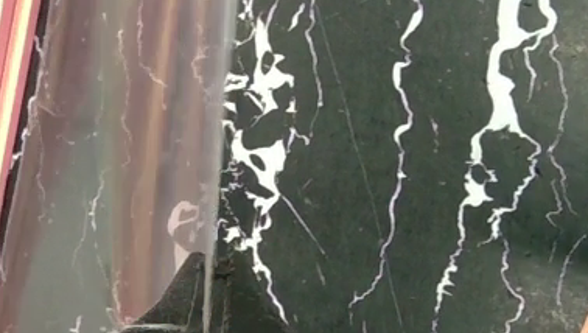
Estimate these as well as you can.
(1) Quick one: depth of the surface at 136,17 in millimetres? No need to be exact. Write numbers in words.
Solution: three hundred twenty-two millimetres
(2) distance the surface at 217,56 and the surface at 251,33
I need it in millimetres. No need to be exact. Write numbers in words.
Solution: twenty millimetres
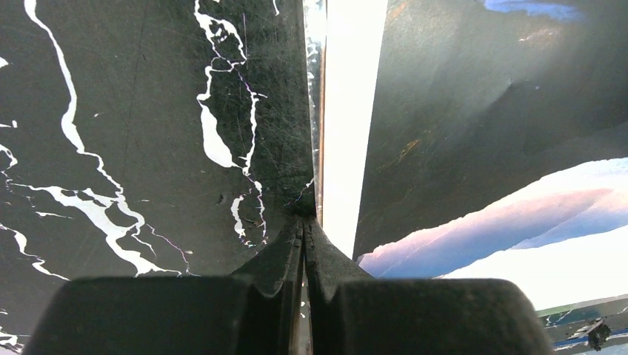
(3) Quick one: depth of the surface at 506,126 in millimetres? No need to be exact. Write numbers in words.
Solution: one hundred twenty-five millimetres
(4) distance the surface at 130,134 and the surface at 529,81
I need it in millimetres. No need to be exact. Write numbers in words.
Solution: one hundred thirty-nine millimetres
